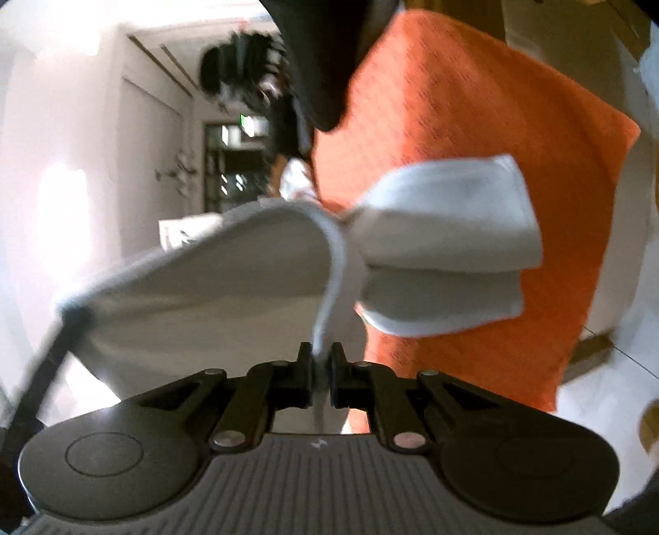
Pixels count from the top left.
(1) Of point <448, 361> and point <110, 99>, which has the smaller depth?
Solution: Should be point <448, 361>.
(2) depth from camera for point <86, 249>
Use metres. A rough figure will do.
Solution: Roughly 2.2 meters.
(3) Would point <280, 62> be more than 0.3 meters from the camera in this shot?
Solution: yes
(4) delta depth point <159, 217> vs point <485, 250>? Use metres. A rough figure will do.
Solution: Point <159, 217> is 4.1 meters farther back.
(5) Please report the distance between the lens and point <120, 76>. Use metres. A rough figure will do.
Solution: That's 2.2 meters.
